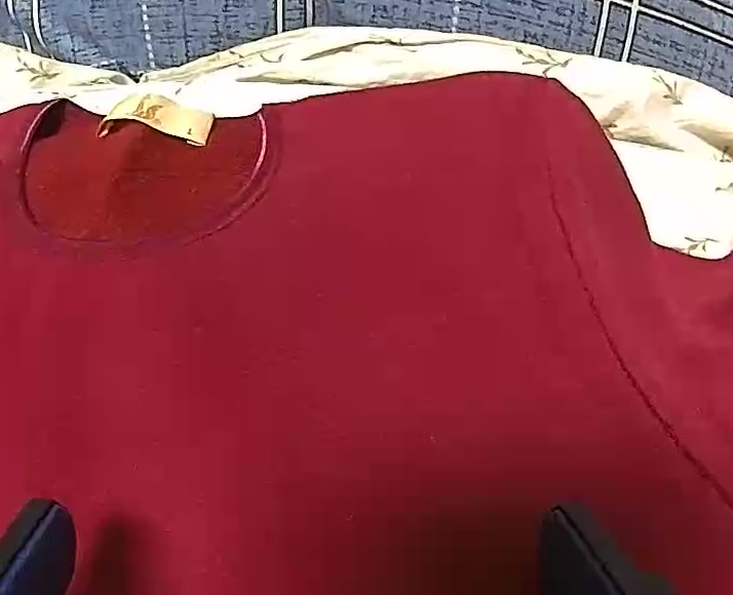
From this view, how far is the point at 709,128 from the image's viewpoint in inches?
10.94

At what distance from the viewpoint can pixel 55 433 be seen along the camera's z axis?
13.4cm

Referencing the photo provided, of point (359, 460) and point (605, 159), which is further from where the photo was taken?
point (605, 159)

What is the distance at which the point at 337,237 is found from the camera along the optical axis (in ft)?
0.59

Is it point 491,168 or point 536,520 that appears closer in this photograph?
point 536,520

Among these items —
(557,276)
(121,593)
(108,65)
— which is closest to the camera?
(121,593)

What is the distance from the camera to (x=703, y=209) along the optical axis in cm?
24.0

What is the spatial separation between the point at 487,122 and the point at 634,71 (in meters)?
0.13

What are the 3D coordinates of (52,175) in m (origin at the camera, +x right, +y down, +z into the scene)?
(-0.116, -0.047, 0.212)

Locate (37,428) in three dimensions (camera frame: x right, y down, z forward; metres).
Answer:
(-0.079, 0.031, 0.135)

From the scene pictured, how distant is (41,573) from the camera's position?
0.297ft

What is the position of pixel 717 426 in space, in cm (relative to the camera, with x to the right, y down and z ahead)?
(8.6, 3.0, 13.4)

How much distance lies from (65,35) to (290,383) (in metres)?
0.26

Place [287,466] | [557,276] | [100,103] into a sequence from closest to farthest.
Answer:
[287,466]
[557,276]
[100,103]

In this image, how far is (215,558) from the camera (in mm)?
116

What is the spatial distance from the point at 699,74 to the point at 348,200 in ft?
0.68

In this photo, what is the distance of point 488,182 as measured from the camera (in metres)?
0.18

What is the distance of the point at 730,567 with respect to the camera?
0.11 meters

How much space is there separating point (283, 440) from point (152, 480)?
0.100ft

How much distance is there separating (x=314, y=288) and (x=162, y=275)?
0.149 feet

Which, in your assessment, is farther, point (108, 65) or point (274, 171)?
point (108, 65)

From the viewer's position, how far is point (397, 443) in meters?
0.14

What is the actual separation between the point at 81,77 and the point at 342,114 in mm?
157
